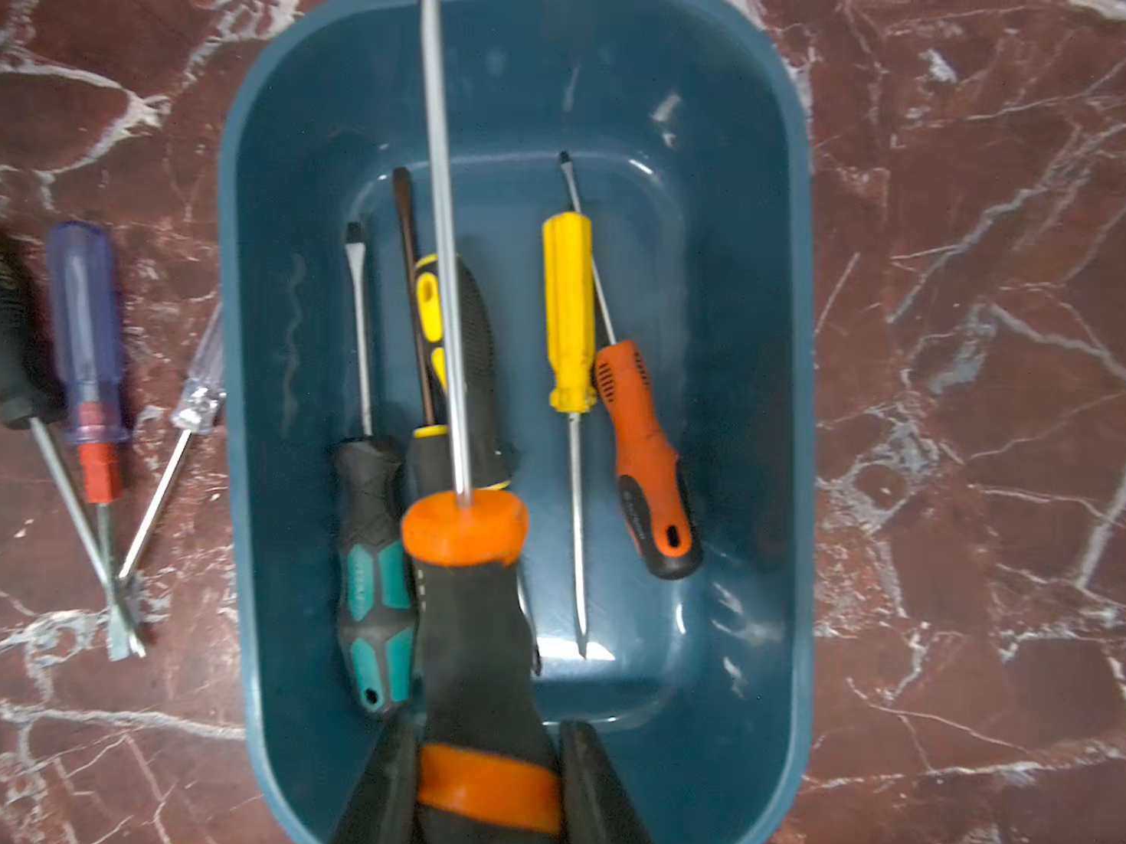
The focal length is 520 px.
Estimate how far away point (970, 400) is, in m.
0.20
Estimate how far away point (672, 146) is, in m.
0.18
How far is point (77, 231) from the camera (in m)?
0.20
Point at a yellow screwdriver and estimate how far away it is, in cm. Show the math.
Pixel: (565, 231)
Opposite edges: (566, 213), (583, 657)
Size in the image = √((583 − 566)² + (657 − 213)²) = 444 px
Physical size ≈ 16.1 cm
Distance = focal length × physical size / size in the image = 520 × 16.1 / 444 = 18.9 cm
